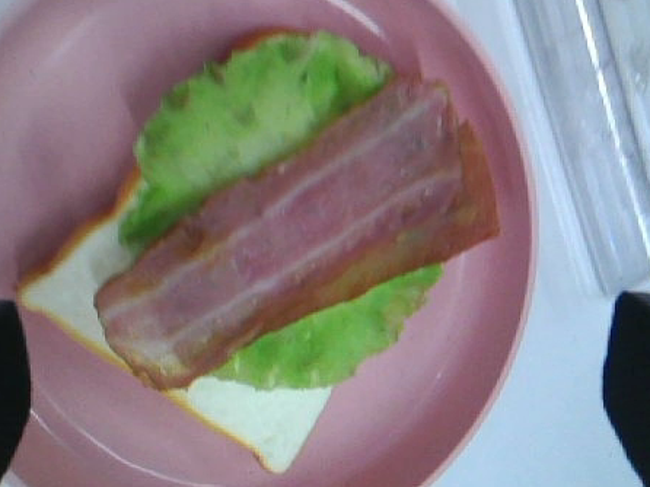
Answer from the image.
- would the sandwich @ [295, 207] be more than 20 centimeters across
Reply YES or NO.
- NO
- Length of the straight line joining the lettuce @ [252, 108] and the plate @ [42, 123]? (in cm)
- 6.8 centimeters
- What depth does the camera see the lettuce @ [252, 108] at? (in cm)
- 23.6 centimeters
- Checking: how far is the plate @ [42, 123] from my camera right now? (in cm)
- 23.3 centimeters
